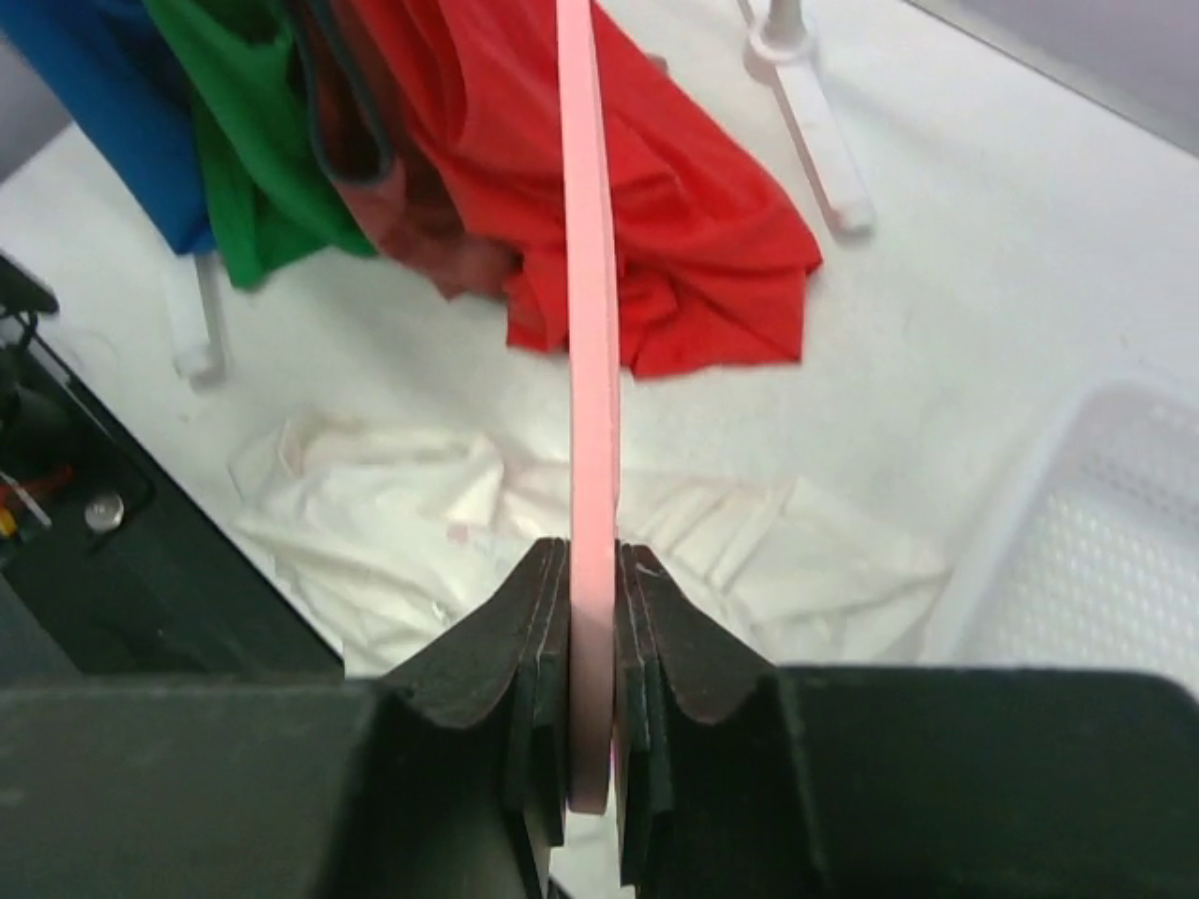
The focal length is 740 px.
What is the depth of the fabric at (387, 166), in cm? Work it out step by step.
Real span ≈ 19.6 cm
Edge pixels: (296, 36), (475, 292)
Span in the image = √((475 − 296)² + (292 − 36)²) = 312 px
Distance = focal length × real span / span in the image = 740 × 19.6 / 312 = 46.5 cm
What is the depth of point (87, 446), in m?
0.571
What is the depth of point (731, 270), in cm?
52.0
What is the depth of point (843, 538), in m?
0.499
